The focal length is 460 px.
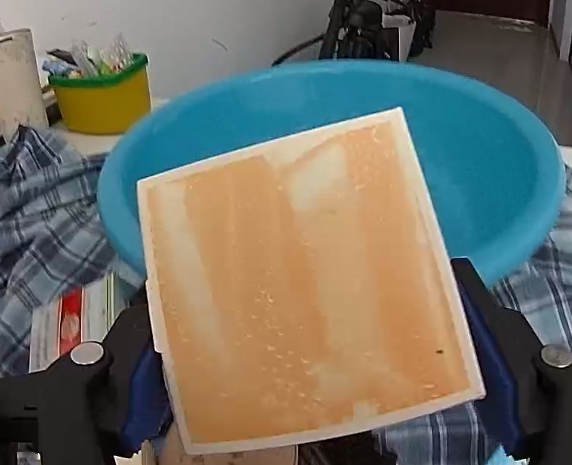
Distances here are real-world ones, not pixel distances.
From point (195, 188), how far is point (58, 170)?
1.282 ft

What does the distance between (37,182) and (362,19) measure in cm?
135.5

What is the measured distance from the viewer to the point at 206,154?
436 millimetres

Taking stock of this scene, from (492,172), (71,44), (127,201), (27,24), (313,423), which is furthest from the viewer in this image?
(71,44)

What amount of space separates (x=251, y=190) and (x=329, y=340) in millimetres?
33

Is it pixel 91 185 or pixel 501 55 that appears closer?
pixel 91 185

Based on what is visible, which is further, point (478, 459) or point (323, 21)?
point (323, 21)

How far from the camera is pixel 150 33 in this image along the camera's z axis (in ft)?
3.475

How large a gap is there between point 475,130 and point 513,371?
0.347m

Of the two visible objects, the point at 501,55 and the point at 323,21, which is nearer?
the point at 323,21

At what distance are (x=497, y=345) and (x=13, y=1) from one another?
936 mm

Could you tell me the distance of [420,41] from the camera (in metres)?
2.823

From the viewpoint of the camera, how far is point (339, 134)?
9.3 cm

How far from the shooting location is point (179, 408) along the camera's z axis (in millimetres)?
87

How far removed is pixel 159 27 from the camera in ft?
3.529

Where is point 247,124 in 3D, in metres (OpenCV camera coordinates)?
(-0.040, -0.110, 0.461)

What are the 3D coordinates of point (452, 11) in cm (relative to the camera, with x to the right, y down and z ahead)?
(154.2, -199.7, 364.1)

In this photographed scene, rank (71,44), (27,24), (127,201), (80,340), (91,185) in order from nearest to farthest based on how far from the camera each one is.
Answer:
(80,340), (127,201), (91,185), (27,24), (71,44)

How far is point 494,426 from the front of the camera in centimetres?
7.5

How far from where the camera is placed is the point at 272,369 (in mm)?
84

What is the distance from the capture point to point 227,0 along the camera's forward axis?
1300mm

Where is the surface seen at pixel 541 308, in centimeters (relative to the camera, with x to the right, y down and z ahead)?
(17.4, 5.9, 27.9)
